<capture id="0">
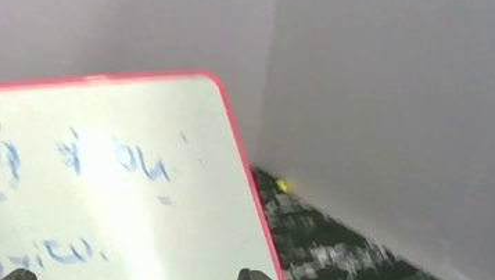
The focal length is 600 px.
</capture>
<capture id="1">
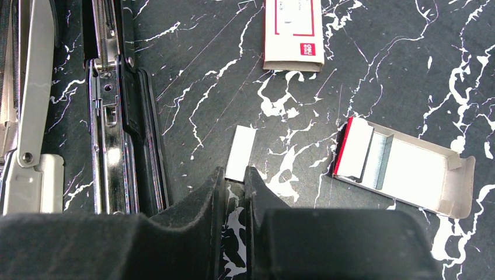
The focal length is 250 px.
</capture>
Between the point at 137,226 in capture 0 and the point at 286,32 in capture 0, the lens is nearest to the point at 137,226 in capture 0.
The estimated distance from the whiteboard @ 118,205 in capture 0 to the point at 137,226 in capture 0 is 1.1 inches.
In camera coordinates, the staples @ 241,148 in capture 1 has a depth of 6.2 inches.
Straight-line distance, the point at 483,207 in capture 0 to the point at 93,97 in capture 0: 18.9 inches.
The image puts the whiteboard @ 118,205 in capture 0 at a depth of 23.2 inches.
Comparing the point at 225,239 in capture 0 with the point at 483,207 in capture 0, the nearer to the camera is the point at 225,239 in capture 0.
